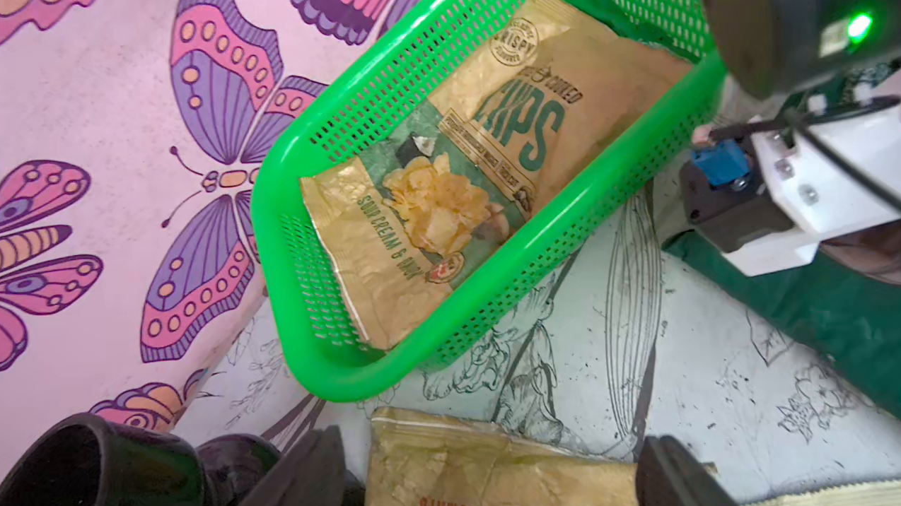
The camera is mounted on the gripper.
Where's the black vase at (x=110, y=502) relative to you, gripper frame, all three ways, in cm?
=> Left by 15.5 cm, down by 10.5 cm, forward by 5.6 cm.
